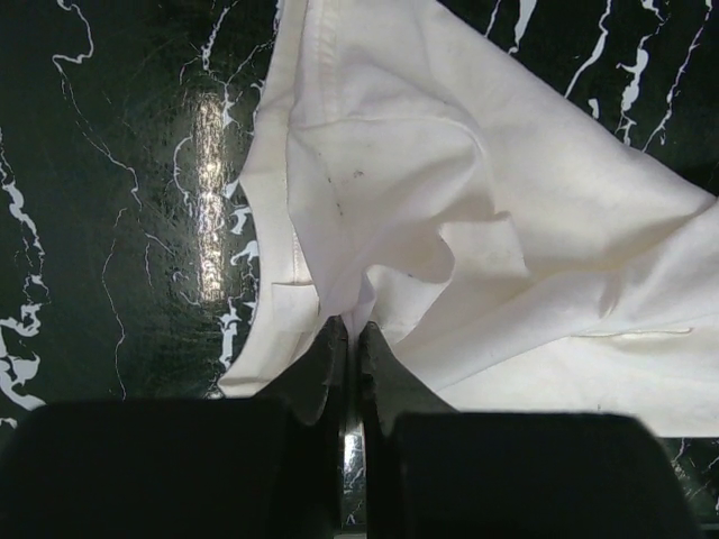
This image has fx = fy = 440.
Kindly provide the distance between the spot at pixel (312, 213) and the spot at pixel (161, 301). [cm] No need to be exact. Format: JSON
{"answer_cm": 11}
How far is the spot at pixel (325, 198) away from the spot at pixel (189, 361) in cm? No need to be exact. Format: JSON
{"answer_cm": 14}
The spot at pixel (601, 203) closer than 9.8 centimeters to the lens? Format: JSON
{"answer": false}
Is it the case that the spot at pixel (611, 209) is closer to the camera than the spot at pixel (325, 198)? Format: JSON
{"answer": false}
How far is the spot at pixel (611, 209) away from the spot at pixel (622, 217) in cm? No need to be exact. Format: JSON
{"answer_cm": 1}
